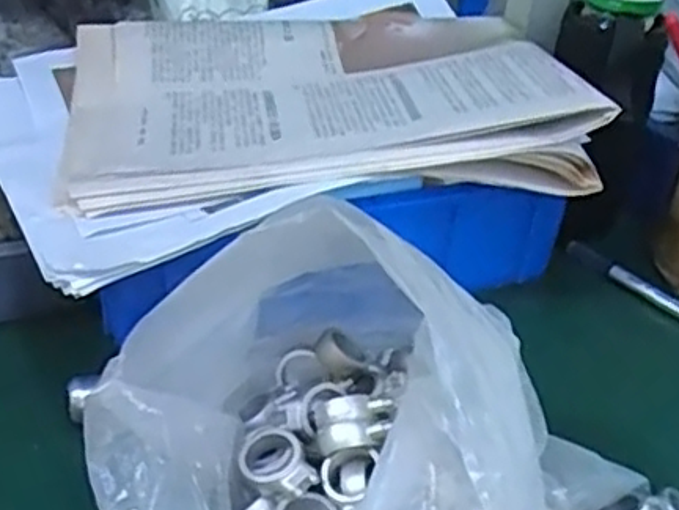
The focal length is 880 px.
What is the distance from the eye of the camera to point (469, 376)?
10.98 inches

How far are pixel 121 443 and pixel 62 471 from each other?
0.108 m

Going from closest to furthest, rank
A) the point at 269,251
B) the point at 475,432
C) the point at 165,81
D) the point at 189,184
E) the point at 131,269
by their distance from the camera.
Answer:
the point at 475,432 < the point at 269,251 < the point at 131,269 < the point at 189,184 < the point at 165,81

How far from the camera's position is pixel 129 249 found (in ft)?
1.328

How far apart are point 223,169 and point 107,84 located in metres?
0.124

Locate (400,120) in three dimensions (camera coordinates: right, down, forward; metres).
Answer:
(0.032, -0.072, 0.465)

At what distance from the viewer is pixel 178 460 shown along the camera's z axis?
1.052ft

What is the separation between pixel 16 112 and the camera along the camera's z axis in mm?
522

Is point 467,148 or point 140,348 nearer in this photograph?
point 140,348

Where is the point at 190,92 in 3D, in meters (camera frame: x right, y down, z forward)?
(-0.087, -0.095, 0.509)

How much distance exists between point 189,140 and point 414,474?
0.763ft

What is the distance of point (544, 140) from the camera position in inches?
17.49

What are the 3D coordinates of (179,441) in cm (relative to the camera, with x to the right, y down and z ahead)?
(-5.8, 6.8, 32.4)

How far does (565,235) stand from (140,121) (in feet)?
0.910

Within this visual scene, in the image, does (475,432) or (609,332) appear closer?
(475,432)

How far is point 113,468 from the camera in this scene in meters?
0.315

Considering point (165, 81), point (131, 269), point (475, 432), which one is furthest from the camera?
point (165, 81)

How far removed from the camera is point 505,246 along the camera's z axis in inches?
20.26

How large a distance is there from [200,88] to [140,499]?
273mm

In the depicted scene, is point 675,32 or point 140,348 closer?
point 140,348

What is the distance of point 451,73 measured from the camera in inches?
19.83

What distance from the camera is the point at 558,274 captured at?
1.848 feet

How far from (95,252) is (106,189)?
4.5 cm
